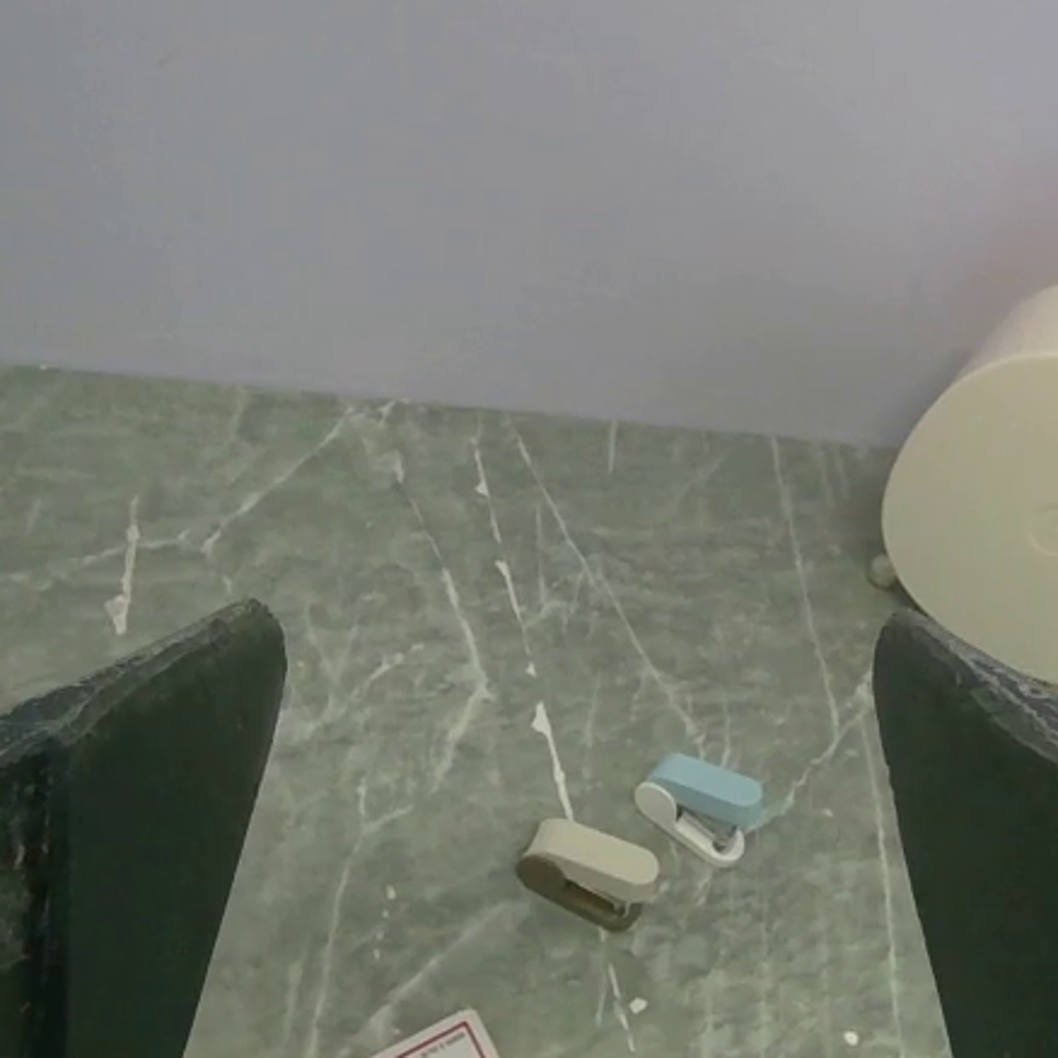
width across the light blue stapler	59 mm
the light blue stapler depth	550 mm
